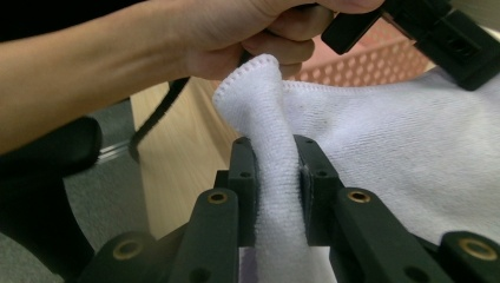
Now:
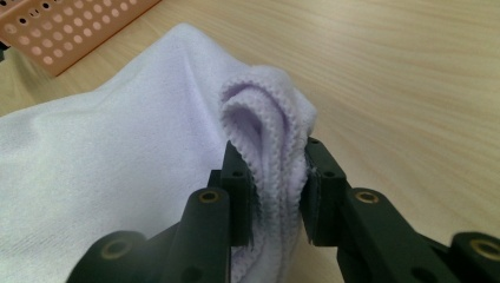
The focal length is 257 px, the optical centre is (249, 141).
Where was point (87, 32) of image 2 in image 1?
hidden
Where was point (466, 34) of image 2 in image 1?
out of view
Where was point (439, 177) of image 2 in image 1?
out of view
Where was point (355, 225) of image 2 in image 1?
on the gripper
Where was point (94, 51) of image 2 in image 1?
hidden
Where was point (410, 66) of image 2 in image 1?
out of view
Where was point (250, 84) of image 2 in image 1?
moved
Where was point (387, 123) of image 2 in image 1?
out of view
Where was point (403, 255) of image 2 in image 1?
on the gripper
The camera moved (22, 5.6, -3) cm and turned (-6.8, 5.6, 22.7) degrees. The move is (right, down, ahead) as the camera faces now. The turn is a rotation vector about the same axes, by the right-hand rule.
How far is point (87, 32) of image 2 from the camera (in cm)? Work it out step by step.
In image 1: hidden, so can't triangulate
Estimated depth ≈ 33.7 cm
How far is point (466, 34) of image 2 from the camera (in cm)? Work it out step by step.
In image 1: out of view, so can't triangulate
Estimated depth ≈ 19.8 cm
